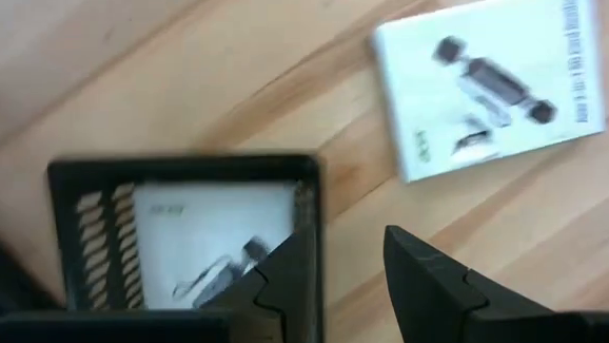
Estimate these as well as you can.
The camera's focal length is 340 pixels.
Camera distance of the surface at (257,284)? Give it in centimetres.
About 6.7 centimetres
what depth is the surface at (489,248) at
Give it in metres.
About 0.236 metres
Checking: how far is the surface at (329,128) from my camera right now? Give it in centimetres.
About 21.4 centimetres
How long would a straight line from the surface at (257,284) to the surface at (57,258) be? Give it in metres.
About 0.212 metres
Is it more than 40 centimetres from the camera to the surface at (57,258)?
No
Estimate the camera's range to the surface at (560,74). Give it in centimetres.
About 20.4 centimetres
